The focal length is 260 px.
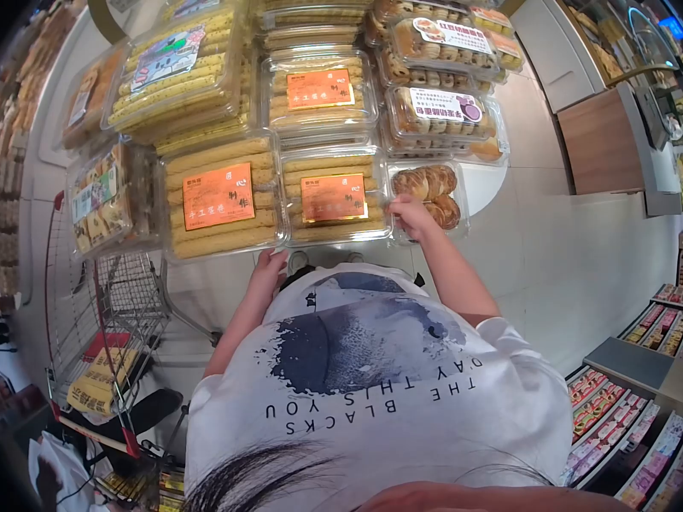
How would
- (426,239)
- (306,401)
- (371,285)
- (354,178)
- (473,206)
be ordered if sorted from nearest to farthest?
(306,401)
(371,285)
(426,239)
(354,178)
(473,206)

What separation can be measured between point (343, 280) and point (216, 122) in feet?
1.12

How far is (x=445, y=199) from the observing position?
642 millimetres

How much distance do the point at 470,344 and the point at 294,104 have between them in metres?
0.49

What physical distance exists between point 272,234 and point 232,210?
0.248 feet

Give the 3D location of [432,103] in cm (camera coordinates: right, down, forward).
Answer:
(16.1, -27.5, 39.2)

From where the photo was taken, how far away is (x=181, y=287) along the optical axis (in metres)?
1.26

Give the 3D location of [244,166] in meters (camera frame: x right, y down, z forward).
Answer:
(-0.154, -0.139, 0.375)

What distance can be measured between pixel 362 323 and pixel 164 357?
1.61 metres

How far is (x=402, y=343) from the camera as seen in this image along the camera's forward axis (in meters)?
0.22

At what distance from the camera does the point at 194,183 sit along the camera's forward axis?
14.68 inches

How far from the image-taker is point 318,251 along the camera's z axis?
1.32m

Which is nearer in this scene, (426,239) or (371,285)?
(371,285)

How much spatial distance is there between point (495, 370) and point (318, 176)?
1.503 feet

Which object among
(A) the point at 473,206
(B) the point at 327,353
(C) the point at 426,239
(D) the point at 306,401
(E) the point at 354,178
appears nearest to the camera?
(D) the point at 306,401

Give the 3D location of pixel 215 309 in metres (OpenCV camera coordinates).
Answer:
(-0.671, 0.282, 1.259)

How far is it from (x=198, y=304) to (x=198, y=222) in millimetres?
1107

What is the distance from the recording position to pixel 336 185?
513 mm

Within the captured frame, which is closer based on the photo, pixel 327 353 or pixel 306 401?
pixel 306 401

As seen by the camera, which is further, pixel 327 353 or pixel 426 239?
pixel 426 239

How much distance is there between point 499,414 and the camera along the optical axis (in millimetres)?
159

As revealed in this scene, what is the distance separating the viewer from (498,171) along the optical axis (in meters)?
0.69

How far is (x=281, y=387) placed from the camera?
20.7cm
